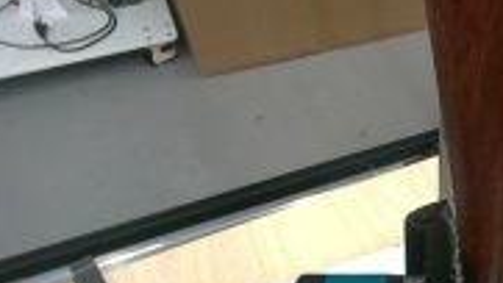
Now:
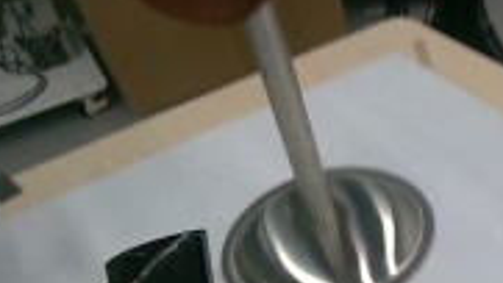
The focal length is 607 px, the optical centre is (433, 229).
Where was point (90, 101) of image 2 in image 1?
[158, 50]
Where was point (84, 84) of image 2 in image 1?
[154, 32]
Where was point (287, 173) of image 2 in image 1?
out of view
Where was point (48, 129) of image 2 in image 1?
[112, 72]
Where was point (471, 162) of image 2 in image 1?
out of view
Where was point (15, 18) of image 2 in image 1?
out of view
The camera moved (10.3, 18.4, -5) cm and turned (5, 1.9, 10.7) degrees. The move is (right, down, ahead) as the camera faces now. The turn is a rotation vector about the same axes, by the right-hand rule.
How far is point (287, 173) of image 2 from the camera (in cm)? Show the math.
In image 1: out of view, so can't triangulate
Depth by eye ≈ 48.3 cm
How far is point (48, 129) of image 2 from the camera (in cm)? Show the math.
In image 1: (112, 72)
Lens distortion: small
Corrected for the turn = (112, 72) rotated by (-5, -1.9, -10.7) degrees = (72, 189)
Shift in y = 189 - 129 = 60 px
Pixels from centre = 189 - 229 = -40 px
Depth = (focal length * move down - pixels from centre * move ahead) / shift = (607 * 18.4 - (-40) * (-5)) / 60 = (11168.8 - 200) / 60 = 10968.8 / 60 = 182.8 cm
